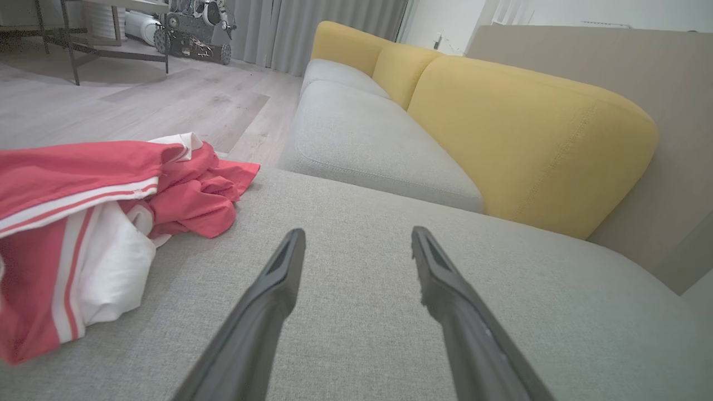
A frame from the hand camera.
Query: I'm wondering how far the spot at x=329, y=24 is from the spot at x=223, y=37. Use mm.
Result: A string stretched from the spot at x=223, y=37 to the spot at x=329, y=24 would measure 1151 mm.
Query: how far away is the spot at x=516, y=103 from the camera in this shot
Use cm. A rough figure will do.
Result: The depth of the spot at x=516, y=103 is 78 cm.
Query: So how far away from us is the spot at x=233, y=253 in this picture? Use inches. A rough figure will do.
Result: The estimated depth of the spot at x=233, y=253 from the camera is 11 in.
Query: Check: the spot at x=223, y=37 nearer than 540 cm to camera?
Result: yes
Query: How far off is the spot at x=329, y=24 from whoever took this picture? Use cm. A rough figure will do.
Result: In this image, the depth of the spot at x=329, y=24 is roughly 255 cm.
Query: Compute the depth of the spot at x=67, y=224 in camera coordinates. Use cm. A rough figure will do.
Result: The camera sees the spot at x=67, y=224 at a depth of 18 cm.
